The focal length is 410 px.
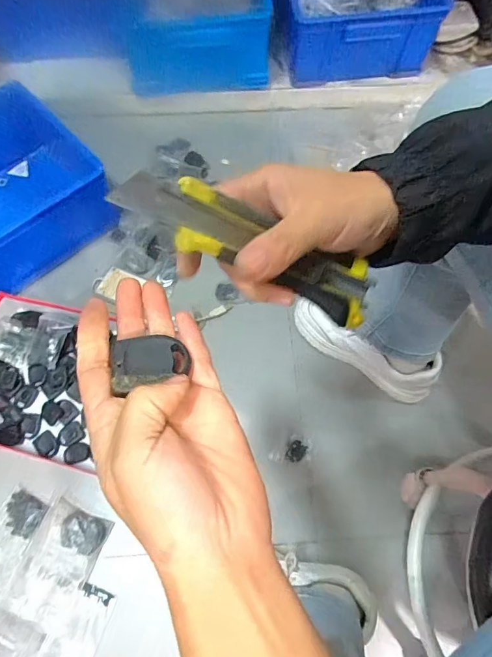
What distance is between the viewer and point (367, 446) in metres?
0.661

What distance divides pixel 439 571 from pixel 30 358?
2.301 feet

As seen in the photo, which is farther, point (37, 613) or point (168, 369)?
point (37, 613)

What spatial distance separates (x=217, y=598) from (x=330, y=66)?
3.120ft

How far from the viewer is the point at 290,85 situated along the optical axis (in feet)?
2.837

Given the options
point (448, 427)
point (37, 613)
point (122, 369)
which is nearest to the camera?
point (122, 369)

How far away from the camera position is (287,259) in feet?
0.608

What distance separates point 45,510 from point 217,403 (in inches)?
20.96

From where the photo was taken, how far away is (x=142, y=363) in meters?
0.205

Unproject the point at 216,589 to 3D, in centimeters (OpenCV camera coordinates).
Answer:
(-1.1, 9.6, 15.1)

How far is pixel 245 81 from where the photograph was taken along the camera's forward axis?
0.849 m

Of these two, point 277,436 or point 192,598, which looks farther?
point 277,436

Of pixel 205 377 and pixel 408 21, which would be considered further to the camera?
pixel 408 21

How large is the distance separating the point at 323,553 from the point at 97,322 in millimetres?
529

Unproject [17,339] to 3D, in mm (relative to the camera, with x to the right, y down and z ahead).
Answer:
(-386, 19, 681)

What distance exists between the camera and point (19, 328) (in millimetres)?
693

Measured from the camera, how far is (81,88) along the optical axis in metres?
0.878

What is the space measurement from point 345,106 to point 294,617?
37.75 inches

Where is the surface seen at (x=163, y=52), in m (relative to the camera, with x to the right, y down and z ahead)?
(-0.167, -0.553, 0.800)

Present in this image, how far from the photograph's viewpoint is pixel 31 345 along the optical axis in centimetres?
68.8

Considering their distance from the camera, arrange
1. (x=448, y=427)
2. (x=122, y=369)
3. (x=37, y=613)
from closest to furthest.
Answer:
1. (x=122, y=369)
2. (x=37, y=613)
3. (x=448, y=427)

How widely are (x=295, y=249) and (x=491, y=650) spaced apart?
0.307 metres

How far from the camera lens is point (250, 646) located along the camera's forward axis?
0.148m
